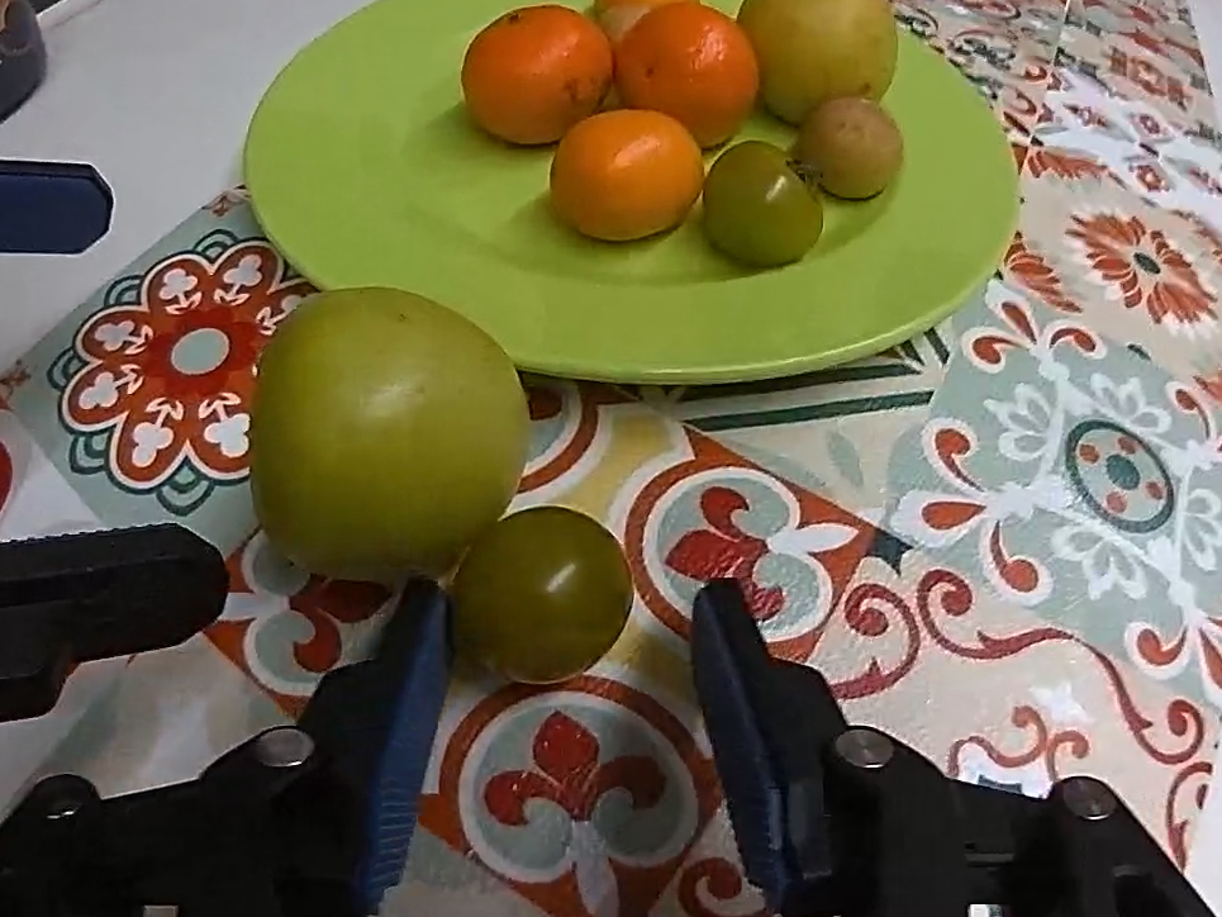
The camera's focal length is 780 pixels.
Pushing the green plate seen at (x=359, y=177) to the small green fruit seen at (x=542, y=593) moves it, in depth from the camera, closer
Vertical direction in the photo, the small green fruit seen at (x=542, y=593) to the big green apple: up.
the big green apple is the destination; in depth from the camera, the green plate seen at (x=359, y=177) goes closer
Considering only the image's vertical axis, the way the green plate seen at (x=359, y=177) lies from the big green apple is up.
